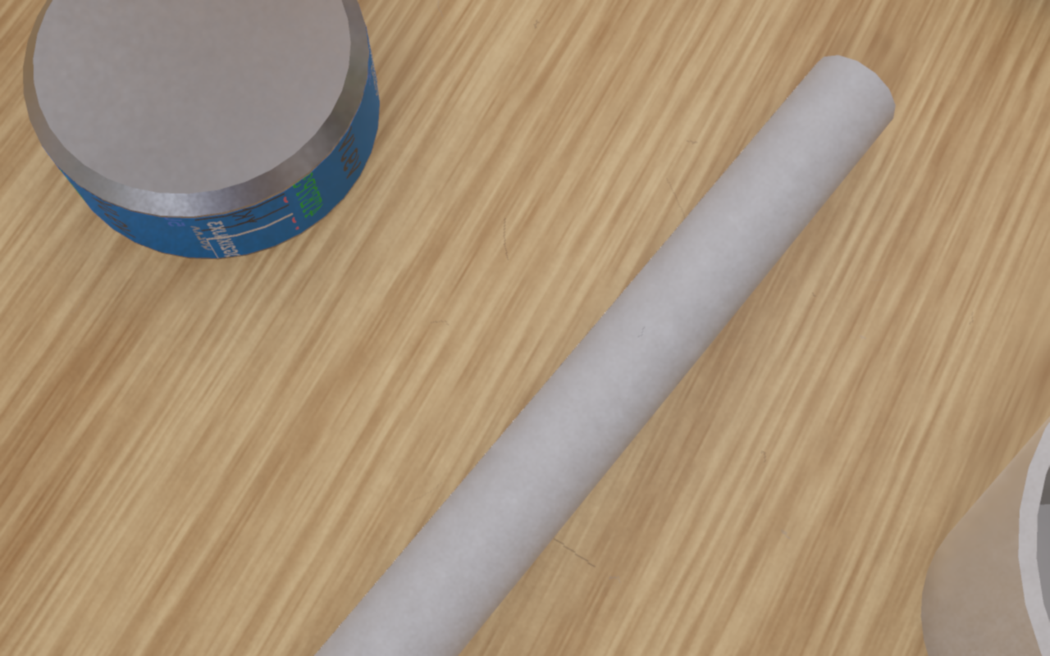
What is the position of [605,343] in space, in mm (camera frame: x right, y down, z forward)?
(19, 4, 285)

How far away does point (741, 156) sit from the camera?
30.7 cm

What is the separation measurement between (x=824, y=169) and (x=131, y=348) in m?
0.180

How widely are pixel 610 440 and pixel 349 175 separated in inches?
3.84

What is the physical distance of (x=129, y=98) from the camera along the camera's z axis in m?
0.292

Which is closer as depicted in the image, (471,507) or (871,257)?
(471,507)

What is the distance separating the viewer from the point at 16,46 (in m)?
0.336

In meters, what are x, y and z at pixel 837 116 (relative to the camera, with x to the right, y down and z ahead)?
(0.078, -0.053, 0.303)

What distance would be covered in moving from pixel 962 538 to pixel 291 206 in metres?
0.172

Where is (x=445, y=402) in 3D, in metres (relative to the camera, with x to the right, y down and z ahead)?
(-0.020, 0.019, 0.305)

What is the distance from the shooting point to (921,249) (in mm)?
320

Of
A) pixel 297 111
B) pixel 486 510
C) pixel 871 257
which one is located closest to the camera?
pixel 486 510

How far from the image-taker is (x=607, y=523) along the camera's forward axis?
0.296 metres

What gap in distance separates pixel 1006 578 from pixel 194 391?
19.3cm

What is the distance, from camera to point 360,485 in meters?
0.298

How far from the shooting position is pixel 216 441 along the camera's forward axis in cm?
30.1

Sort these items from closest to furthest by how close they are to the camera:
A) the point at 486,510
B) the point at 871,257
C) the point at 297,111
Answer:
the point at 486,510, the point at 297,111, the point at 871,257

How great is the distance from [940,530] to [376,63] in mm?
192

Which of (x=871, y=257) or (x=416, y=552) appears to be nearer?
(x=416, y=552)

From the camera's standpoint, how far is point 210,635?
28.6 centimetres

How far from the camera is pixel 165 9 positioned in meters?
0.300

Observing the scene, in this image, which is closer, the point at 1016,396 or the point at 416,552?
the point at 416,552
